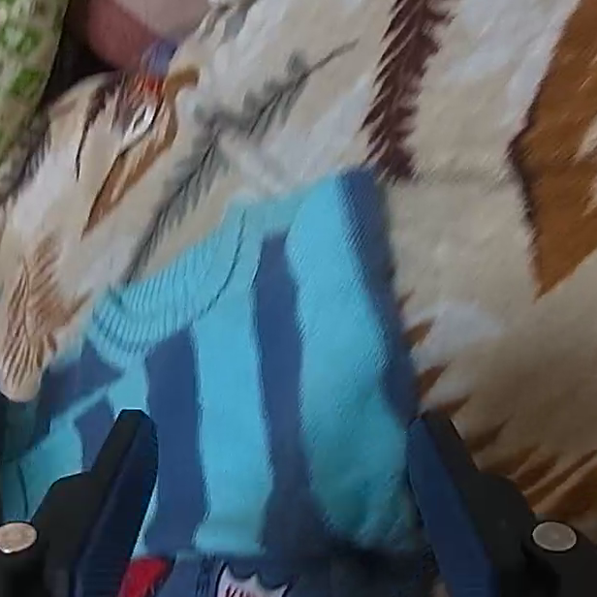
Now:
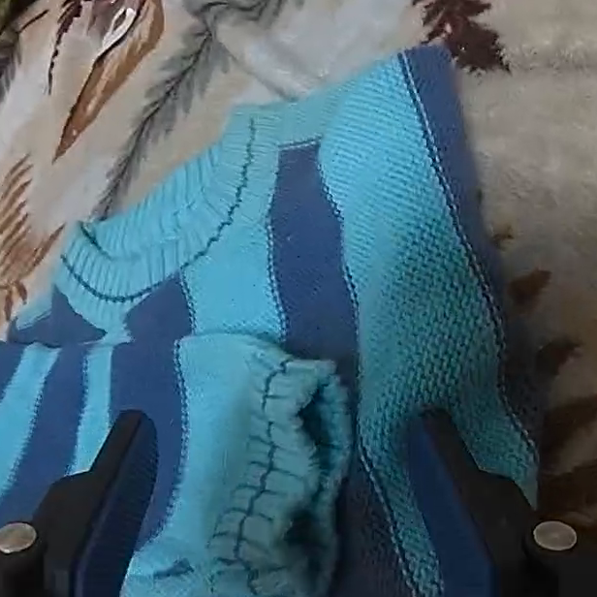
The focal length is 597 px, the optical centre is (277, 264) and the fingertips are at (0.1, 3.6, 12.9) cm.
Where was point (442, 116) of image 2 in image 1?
[365, 217]
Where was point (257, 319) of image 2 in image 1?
[241, 358]
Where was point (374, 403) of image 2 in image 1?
[311, 401]
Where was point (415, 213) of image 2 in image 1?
[343, 281]
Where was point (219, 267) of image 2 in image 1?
[216, 321]
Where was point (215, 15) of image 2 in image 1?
[219, 129]
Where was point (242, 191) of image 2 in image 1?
[235, 267]
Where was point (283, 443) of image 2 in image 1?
[256, 443]
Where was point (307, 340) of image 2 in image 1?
[272, 371]
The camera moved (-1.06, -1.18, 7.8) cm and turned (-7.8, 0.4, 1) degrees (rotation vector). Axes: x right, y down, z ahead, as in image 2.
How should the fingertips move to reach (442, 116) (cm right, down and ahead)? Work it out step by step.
Same point in image 1: (365, 217)
Lens distortion: too large to triangulate
Depth by eye ~ 14.7 cm
Right of the camera ~ 4.3 cm
Down from the camera ~ -3.8 cm
Offset = (right, down, depth) - fingertips = (4.3, -3.8, 14.7) - (0.1, 3.6, 12.9) = (4.2, -7.4, 1.8) cm
Would the fingertips close on that exact spot? no
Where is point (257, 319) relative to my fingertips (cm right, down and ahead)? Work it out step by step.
Same point in image 1: (241, 358)
Lens distortion: small
With the camera's turn undone = (241, 358) rotated by (7.8, -0.4, -1) degrees = (238, 277)
Shift in y = 277 - 319 = -42 px
Pixels from centre = 277 - 264 = 13 px
Depth = (focal length * move down - pixels from centre * move ahead) / shift = (597 * (-1.18) - 13 * 7.8) / (-42) = (-704.46 - 101.4) / (-42) = -805.86 / (-42) = 19.2 cm
Right of the camera = (x - centre x) * depth / focal length = (257 - 277) * 19.2 / 597 = -0.6 cm
Down from the camera = (y - centre y) * depth / focal length = (319 - 264) * 19.2 / 597 = 1.8 cm
Offset = (right, down, depth) - fingertips = (-0.6, 1.8, 19.2) - (0.1, 3.6, 12.9) = (-0.7, -1.8, 6.3) cm
Would the fingertips close on that exact spot? no
